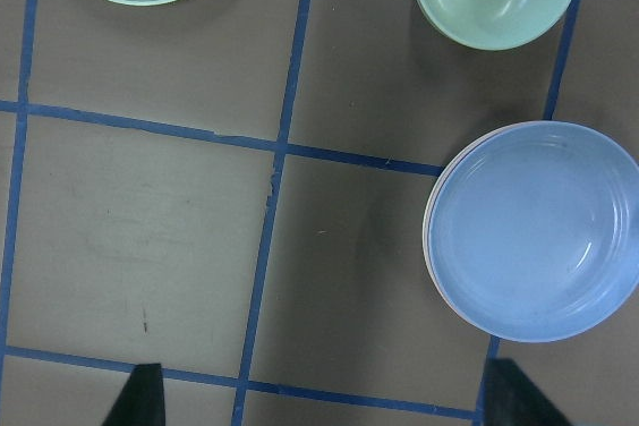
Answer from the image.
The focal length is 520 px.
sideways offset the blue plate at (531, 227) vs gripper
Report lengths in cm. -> Right 22.8 cm
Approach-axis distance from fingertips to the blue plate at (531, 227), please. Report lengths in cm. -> Around 33.9 cm
